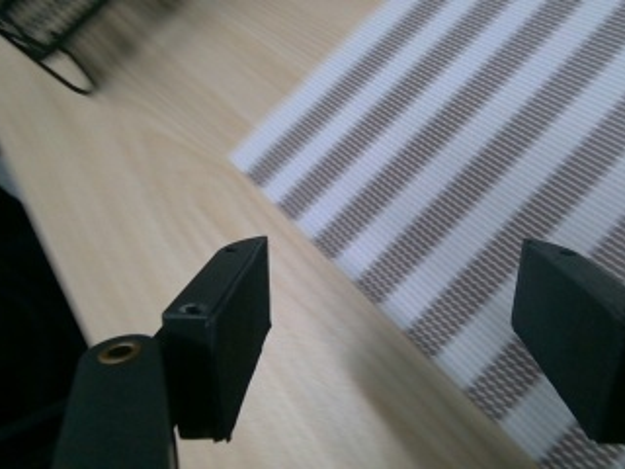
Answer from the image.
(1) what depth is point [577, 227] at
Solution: 0.112 meters
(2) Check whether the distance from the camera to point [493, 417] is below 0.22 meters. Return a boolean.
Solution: True
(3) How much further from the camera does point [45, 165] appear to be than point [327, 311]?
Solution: 0.100 meters
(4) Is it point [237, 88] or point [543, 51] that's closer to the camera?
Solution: Point [543, 51]
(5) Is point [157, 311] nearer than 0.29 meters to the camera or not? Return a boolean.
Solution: True
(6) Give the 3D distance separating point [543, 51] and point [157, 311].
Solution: 0.166 meters
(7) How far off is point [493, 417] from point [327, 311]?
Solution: 0.056 meters
